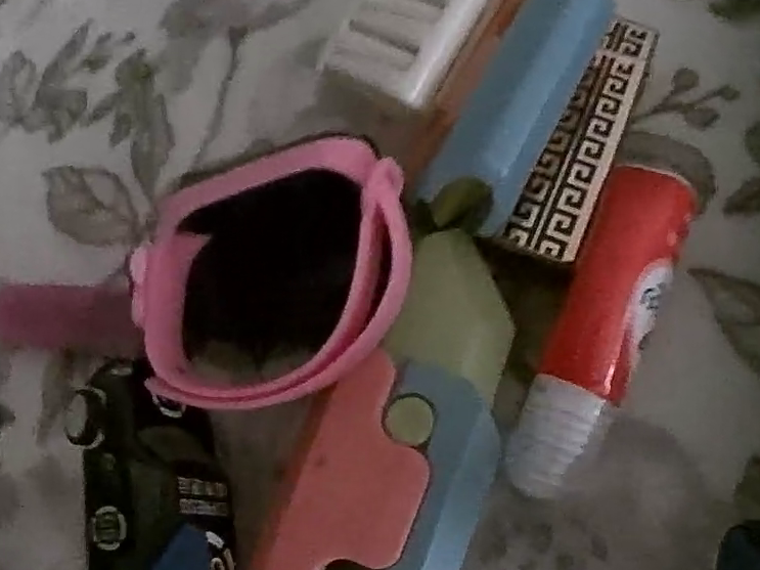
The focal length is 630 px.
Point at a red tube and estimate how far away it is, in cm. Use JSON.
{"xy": [600, 323], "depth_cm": 12.6}
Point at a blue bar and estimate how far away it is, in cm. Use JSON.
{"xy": [520, 88], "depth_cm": 12.3}
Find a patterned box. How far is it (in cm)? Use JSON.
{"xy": [587, 159], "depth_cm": 14.4}
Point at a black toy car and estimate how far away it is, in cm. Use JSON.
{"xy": [152, 485], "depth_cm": 11.8}
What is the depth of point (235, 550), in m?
0.131
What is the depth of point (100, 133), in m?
0.185
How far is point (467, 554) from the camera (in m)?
0.135
